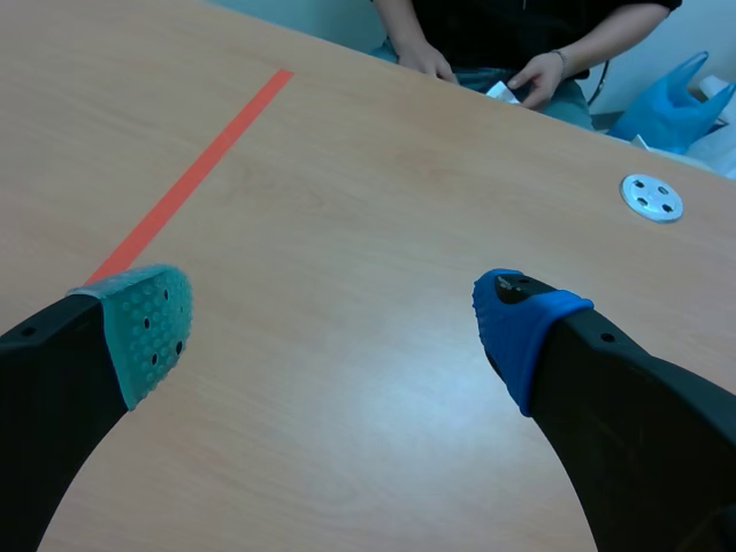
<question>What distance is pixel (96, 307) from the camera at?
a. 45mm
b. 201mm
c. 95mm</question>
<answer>c</answer>
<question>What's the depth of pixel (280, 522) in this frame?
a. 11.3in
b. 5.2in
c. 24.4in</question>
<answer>a</answer>
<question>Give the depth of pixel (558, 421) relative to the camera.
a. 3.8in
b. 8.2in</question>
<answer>a</answer>
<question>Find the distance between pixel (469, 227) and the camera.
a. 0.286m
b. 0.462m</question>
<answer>b</answer>
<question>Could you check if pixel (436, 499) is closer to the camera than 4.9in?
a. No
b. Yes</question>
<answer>a</answer>
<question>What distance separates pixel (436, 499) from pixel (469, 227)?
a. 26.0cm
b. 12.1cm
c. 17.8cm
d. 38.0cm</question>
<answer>a</answer>
